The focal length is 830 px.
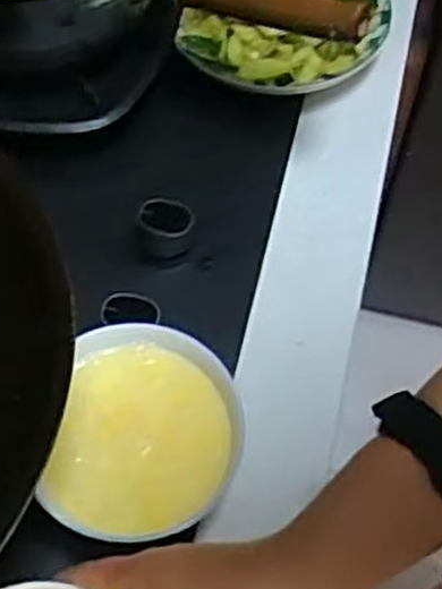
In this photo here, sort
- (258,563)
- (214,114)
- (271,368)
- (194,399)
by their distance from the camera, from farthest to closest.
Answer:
(214,114), (271,368), (194,399), (258,563)

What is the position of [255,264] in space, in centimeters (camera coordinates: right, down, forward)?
(2.7, -2.4, 67.7)

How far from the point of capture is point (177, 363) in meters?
0.547

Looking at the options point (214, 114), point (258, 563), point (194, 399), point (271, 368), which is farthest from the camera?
point (214, 114)

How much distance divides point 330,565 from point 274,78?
0.445 meters

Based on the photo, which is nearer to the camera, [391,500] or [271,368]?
[391,500]

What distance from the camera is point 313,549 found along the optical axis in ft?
1.357

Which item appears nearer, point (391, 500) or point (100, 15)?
point (391, 500)

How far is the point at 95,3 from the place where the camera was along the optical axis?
0.624 metres

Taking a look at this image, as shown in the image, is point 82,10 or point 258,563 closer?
point 258,563

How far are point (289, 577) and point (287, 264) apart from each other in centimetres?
30.3

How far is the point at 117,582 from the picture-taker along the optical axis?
1.446 ft

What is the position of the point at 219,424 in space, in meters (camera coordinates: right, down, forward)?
(-0.002, 0.081, 0.529)

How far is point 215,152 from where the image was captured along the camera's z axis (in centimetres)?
70.5

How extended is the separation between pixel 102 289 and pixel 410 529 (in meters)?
0.310

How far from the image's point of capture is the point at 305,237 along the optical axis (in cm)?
68.3

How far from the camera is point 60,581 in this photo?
46.0cm

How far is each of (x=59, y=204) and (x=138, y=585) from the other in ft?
1.050

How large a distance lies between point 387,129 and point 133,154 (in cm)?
23.5

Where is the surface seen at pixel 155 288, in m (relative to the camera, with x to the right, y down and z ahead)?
(-0.052, -0.005, 0.658)

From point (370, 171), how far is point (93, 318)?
270 millimetres

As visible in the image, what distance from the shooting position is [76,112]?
0.686 meters

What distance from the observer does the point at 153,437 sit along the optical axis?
52.5cm
